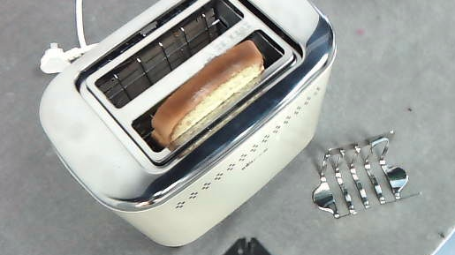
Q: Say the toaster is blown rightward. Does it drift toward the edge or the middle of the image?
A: the middle
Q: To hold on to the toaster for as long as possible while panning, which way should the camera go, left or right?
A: left
